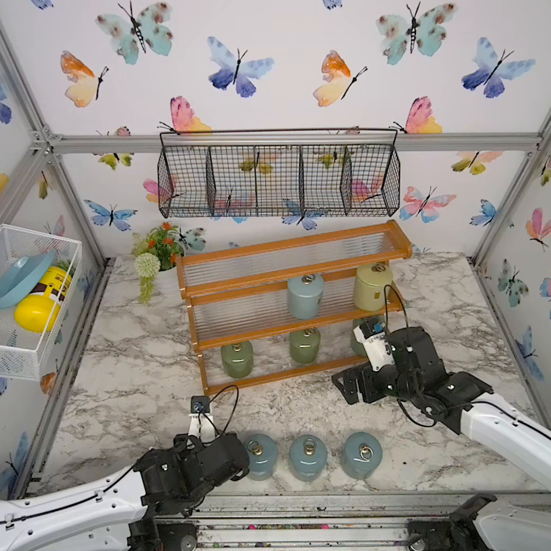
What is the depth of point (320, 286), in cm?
86.4
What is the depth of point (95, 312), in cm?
113.0
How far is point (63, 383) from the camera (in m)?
1.03
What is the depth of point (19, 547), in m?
0.45
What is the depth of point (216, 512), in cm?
81.4
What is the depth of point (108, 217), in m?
1.15
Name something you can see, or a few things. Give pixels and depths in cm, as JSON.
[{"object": "artificial flower plant", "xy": [158, 248], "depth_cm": 105.3}, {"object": "yellow bottle", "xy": [38, 312], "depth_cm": 71.0}]
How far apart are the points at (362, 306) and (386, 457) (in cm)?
33.3
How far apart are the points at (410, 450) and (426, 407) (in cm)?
32.8
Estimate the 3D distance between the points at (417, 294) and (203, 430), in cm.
73.9
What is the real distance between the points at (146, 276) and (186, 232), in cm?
23.6
